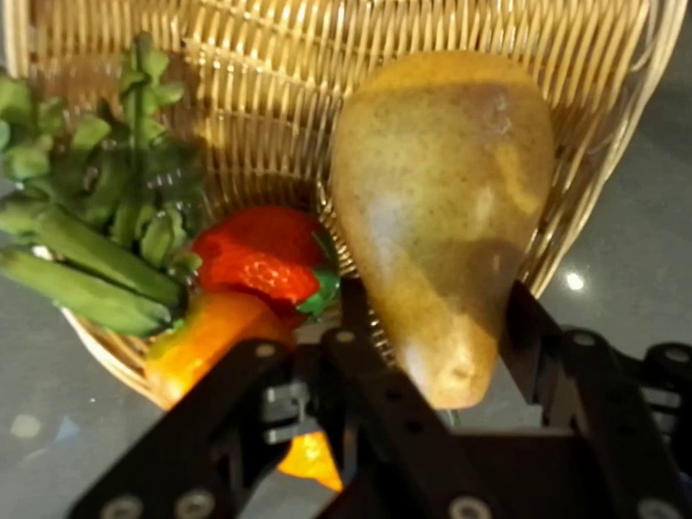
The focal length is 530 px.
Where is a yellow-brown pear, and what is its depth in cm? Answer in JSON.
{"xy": [447, 166], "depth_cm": 13.0}
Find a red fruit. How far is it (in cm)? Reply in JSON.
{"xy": [263, 252], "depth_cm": 16.3}
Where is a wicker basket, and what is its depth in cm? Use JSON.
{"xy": [252, 78], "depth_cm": 17.6}
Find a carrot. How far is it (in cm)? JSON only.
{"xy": [215, 335], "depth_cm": 13.8}
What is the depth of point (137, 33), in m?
0.140
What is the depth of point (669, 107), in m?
0.214
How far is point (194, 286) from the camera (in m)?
0.161
